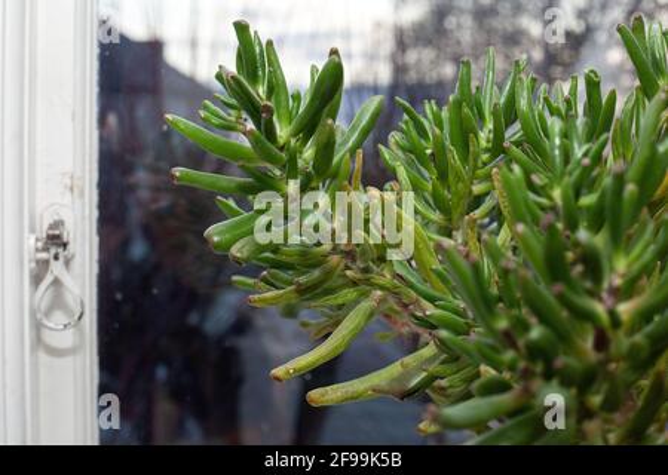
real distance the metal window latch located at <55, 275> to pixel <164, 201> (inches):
3
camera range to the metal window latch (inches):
25
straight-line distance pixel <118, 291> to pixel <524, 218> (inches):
15
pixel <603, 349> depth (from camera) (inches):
13
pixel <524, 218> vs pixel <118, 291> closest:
pixel <524, 218>
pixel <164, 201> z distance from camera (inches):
26
